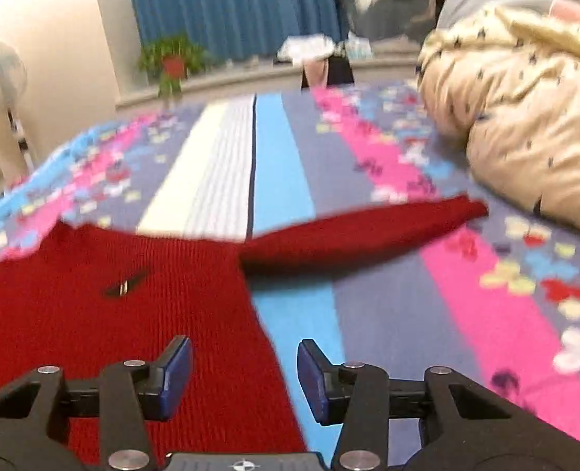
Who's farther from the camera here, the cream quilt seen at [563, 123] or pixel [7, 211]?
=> Pixel [7, 211].
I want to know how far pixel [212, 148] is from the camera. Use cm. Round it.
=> ~101 cm.
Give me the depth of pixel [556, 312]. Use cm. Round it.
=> ~37 cm.
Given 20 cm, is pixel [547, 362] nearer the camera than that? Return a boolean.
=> False
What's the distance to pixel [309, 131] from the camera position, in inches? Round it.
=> ~42 in.
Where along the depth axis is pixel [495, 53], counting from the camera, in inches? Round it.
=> ~23 in.
